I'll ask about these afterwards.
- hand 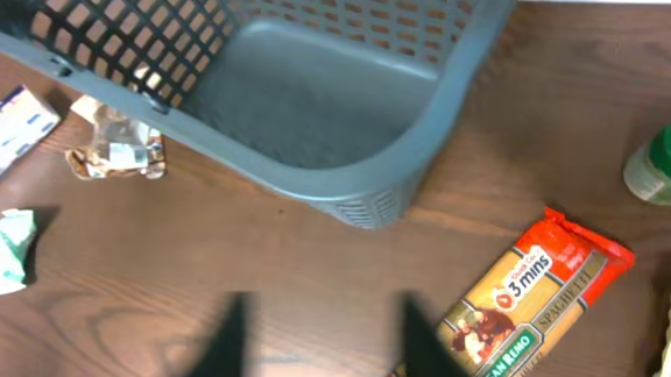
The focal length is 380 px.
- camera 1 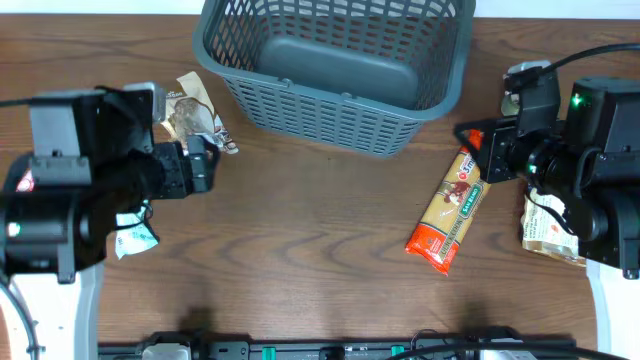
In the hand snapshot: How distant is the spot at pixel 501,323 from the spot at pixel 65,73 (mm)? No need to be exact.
about 428 mm
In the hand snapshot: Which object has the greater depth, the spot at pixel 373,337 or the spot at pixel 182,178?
the spot at pixel 182,178
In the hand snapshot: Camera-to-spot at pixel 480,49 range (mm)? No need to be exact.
about 220 mm
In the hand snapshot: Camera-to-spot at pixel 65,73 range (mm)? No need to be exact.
about 264 mm
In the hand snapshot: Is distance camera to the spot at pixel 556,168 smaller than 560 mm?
yes
